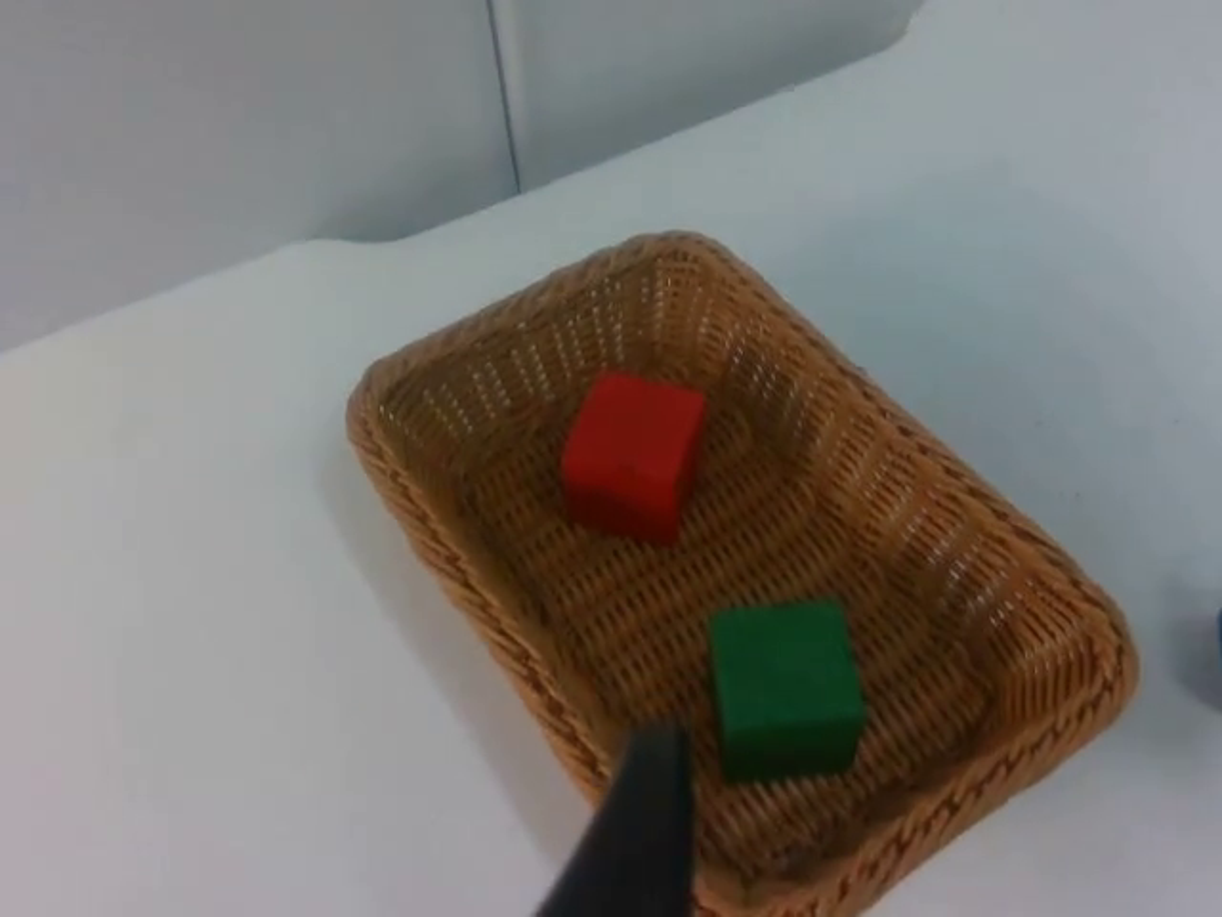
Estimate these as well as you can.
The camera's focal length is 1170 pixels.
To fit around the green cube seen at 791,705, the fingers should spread 4.9 cm.
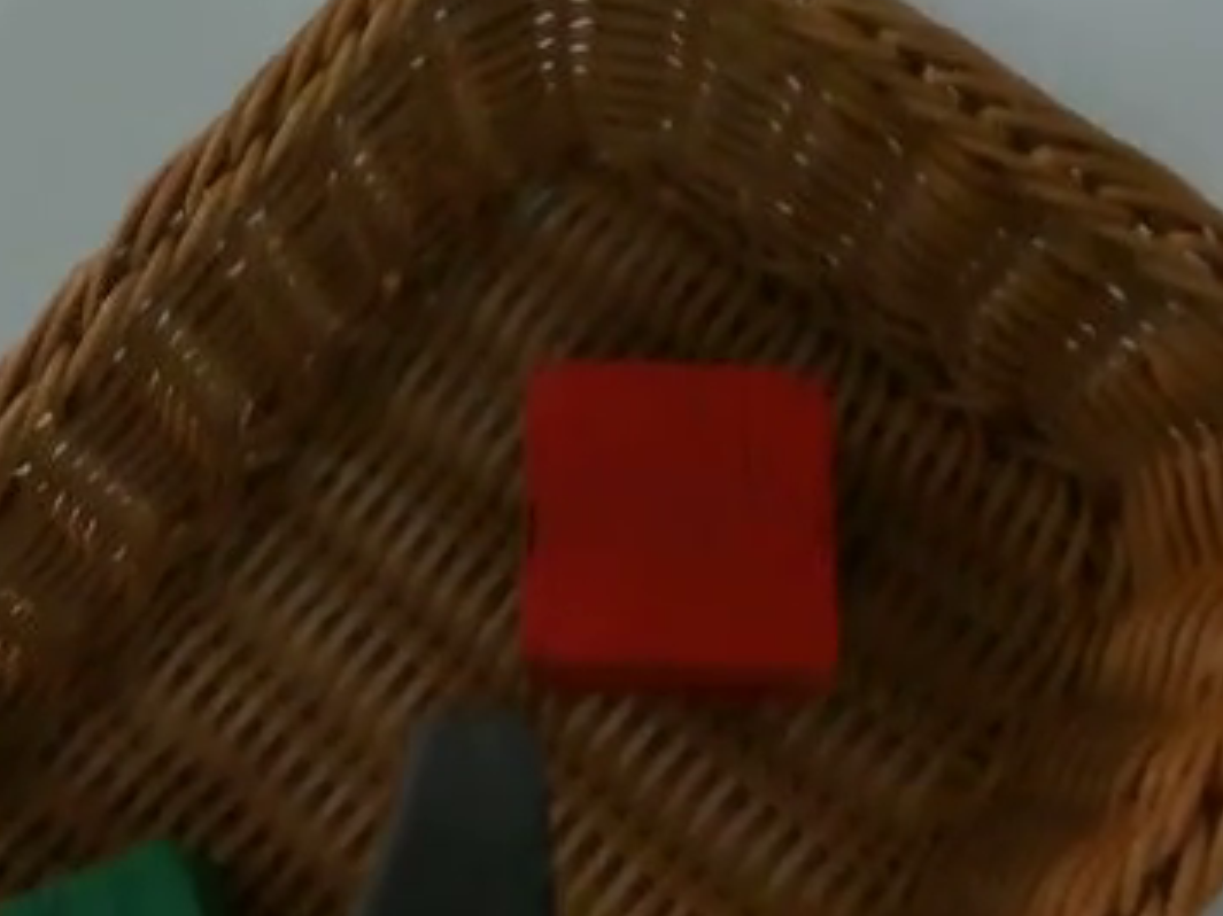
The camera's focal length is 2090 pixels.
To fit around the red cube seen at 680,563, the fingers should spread 4.6 cm.
